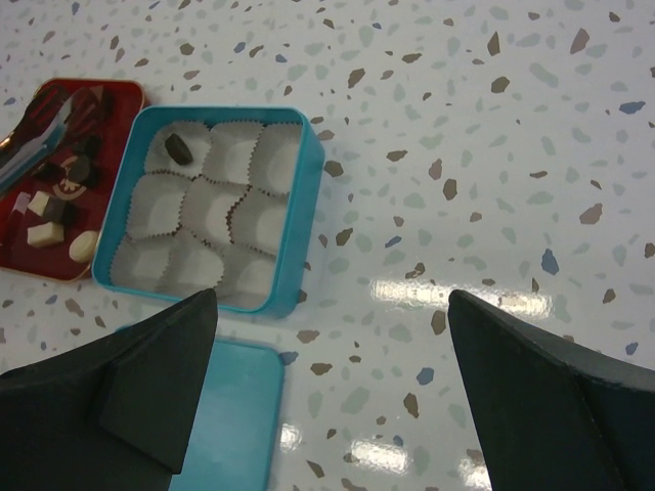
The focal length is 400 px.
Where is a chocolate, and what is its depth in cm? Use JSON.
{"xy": [178, 150], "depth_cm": 41.8}
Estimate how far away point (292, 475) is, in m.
0.337
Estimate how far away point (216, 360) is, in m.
0.375
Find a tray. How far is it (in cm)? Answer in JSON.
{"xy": [51, 263], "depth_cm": 44.7}
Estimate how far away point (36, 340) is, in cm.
43.0
